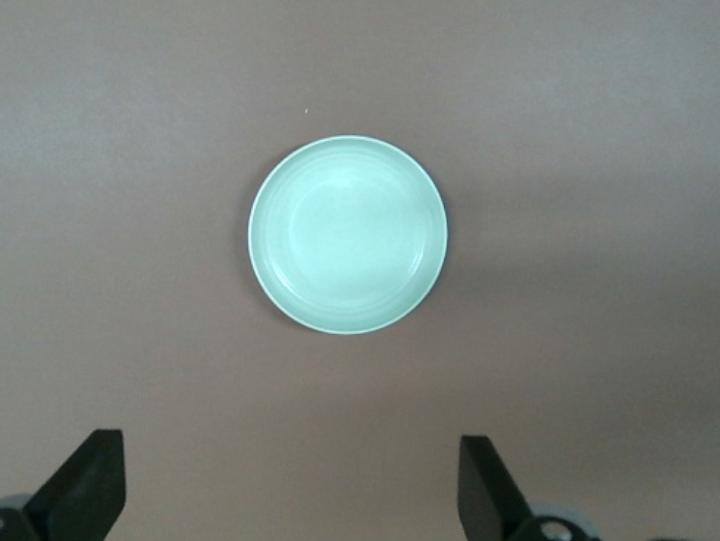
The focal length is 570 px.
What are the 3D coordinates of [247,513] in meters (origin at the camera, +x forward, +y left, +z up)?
(0.574, 0.114, -0.245)

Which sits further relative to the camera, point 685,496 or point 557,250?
point 685,496

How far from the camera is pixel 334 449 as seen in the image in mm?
567

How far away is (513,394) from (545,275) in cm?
12.1

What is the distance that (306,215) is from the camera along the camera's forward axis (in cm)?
52.4

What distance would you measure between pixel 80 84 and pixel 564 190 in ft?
1.475

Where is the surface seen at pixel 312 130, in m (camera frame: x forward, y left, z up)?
(0.513, 0.044, 0.128)

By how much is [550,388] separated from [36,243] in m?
0.510

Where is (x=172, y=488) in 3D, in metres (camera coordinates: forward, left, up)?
(0.565, 0.188, -0.218)

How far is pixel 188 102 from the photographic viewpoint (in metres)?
0.500

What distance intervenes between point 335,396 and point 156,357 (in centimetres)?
17.7

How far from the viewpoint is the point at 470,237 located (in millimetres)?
537

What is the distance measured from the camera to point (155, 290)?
0.530m

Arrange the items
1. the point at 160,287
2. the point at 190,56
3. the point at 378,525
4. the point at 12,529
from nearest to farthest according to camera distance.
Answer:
the point at 12,529
the point at 190,56
the point at 160,287
the point at 378,525

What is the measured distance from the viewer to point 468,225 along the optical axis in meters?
0.535

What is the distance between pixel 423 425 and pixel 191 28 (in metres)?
0.429

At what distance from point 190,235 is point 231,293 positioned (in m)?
0.066

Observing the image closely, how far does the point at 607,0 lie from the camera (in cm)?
50.4

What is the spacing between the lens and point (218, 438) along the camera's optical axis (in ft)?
1.833

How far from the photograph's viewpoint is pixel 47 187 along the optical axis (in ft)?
1.658

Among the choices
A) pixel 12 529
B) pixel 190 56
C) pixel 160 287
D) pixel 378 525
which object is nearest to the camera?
pixel 12 529

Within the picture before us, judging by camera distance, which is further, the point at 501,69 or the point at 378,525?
the point at 378,525
